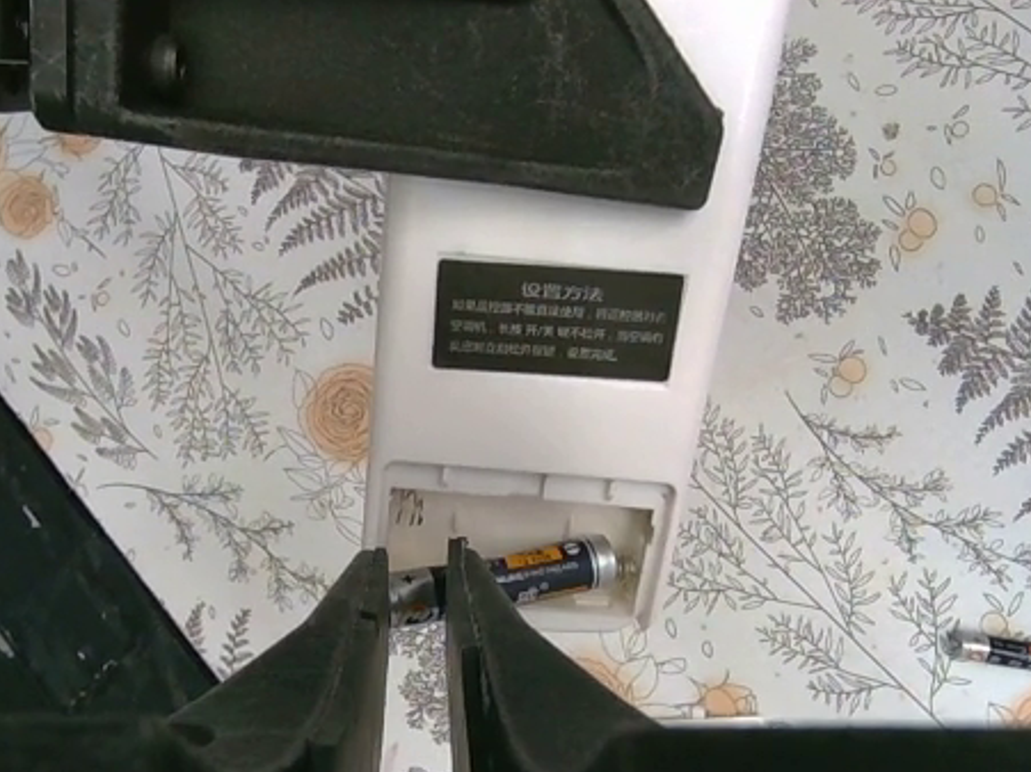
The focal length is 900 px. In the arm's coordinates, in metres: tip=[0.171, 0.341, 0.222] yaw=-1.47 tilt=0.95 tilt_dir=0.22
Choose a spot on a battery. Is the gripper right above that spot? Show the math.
Battery: at (965, 645)
Spot straight below the gripper: (425, 568)
Gap right in the picture ≈ 0.159 m
Gap up in the picture ≈ -0.037 m
Picture right, in the arm's axes = (cos(yaw), sin(yaw)) = (cos(-1.47), sin(-1.47)) = (0.101, -0.995)
Picture up, in the arm's axes = (-sin(yaw), cos(yaw)) = (0.995, 0.101)
Move = gap right × picture right + gap up × picture up = 0.159 × (0.101, -0.995) + (-0.037) × (0.995, 0.101) = (-0.021, -0.162) m
Goal = tip + move = (0.171, 0.341) + (-0.021, -0.162) = (0.150, 0.179) m
Length of the move = √((-0.021)² + (-0.162)²) = 0.163 m
Lined up (within 0.02 m)? 0.163 ≥ 0.02, so no
